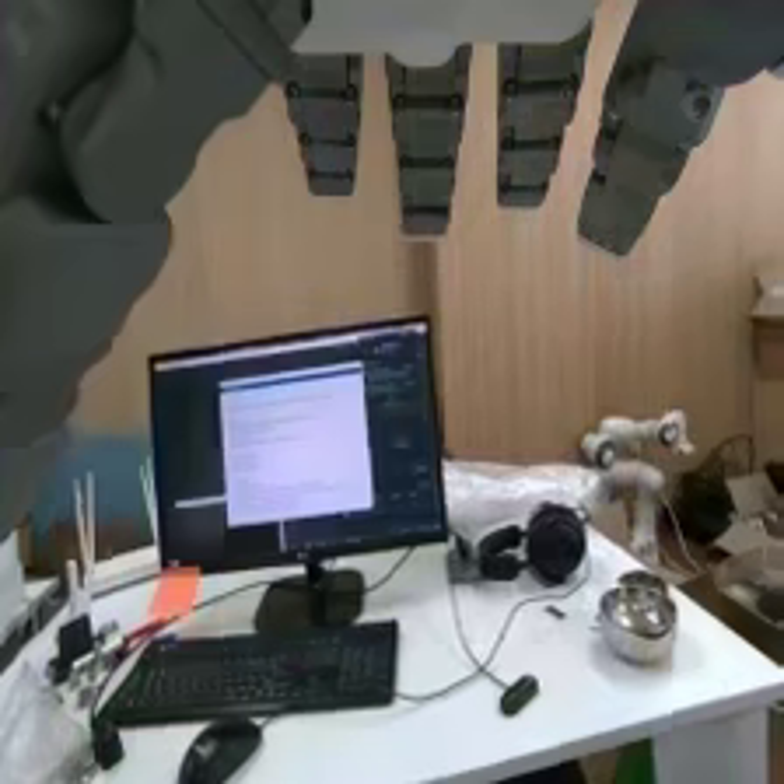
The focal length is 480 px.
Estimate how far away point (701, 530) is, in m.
2.697
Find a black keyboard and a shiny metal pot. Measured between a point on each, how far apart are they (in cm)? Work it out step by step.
Black keyboard: at (253, 673), depth ≈ 75.0 cm
Shiny metal pot: at (638, 617), depth ≈ 71.6 cm
Gap in the image plane ≈ 59.4 cm
Depth gap = 75.0 - 71.6 = 3.4 cm
Distance = √(gap in the image plane² + depth gap²) = √(59.4² + 3.4²) = 59.5 cm
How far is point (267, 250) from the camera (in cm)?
255.6
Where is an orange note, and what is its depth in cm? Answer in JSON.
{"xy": [173, 596], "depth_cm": 86.5}
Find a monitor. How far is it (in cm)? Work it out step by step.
Pixel: (299, 456)
Edges: (158, 492), (437, 464)
Apparent size = √((437 - 158)² + (492 - 464)²) = 280 px
Real size ≈ 53.3 cm
Distance from the camera = focal length · real size / apparent size = 480 · 53.3 / 280 = 91.4 cm
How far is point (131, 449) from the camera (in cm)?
241.9
